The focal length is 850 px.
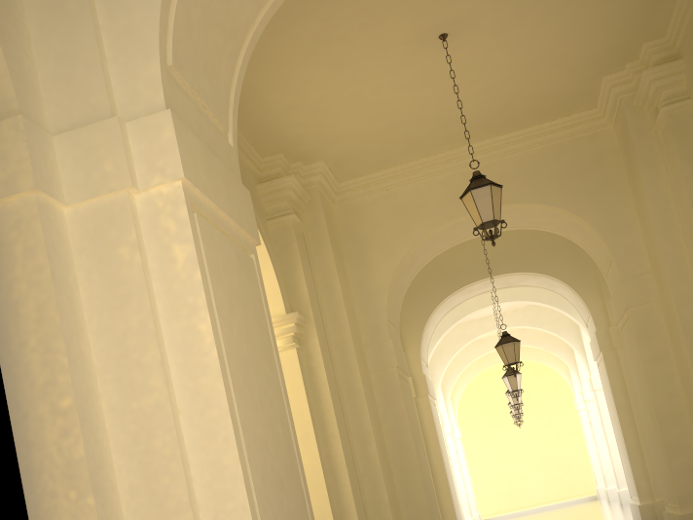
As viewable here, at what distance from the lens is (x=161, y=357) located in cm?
485

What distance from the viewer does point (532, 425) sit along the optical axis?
38201 millimetres

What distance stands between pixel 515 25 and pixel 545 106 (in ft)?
8.29

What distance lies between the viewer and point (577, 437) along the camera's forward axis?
124 ft

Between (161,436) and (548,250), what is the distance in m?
14.0

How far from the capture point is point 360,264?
1377 cm

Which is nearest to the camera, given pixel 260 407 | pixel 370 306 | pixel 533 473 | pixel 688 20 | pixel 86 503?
pixel 86 503

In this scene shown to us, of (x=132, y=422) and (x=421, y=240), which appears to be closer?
(x=132, y=422)

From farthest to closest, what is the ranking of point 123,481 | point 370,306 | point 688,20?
point 370,306 → point 688,20 → point 123,481

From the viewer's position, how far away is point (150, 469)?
15.4 feet

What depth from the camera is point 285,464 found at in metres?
5.60

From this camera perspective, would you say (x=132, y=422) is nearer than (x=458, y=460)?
Yes

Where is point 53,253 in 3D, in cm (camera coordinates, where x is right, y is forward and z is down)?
(-163, 488, -3)

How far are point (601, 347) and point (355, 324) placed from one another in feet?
20.7

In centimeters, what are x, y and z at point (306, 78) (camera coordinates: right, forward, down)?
(-47, 1072, -209)

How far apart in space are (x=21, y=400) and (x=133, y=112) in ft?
6.04

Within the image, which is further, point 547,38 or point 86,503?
point 547,38

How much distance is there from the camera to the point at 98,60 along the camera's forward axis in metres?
5.37

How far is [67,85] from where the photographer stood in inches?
212

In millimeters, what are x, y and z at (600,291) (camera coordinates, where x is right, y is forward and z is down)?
(5122, 17326, 633)

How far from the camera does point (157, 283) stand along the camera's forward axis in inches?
200

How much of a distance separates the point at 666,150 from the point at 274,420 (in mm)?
8329

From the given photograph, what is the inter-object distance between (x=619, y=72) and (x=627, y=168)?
4.75 feet
